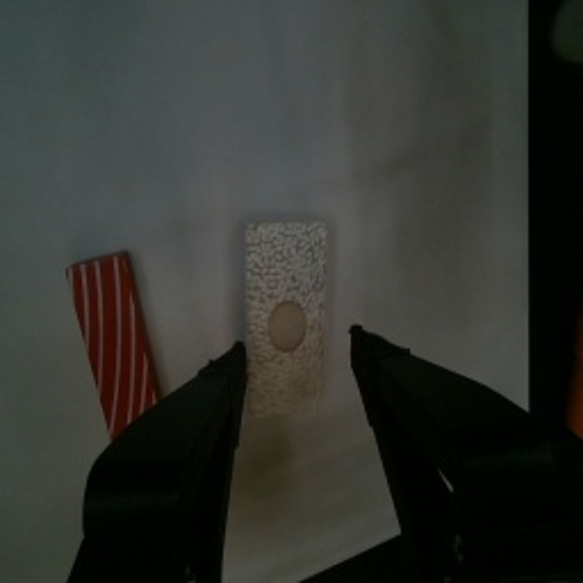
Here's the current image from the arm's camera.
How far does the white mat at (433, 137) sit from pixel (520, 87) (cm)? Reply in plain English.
Straight line: 4.9 centimeters.
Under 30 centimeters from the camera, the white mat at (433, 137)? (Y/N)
Y.
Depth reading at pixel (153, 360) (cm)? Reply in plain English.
17.9 centimeters, roughly.
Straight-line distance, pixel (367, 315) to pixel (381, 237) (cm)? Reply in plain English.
Best guess: 3.2 centimeters.
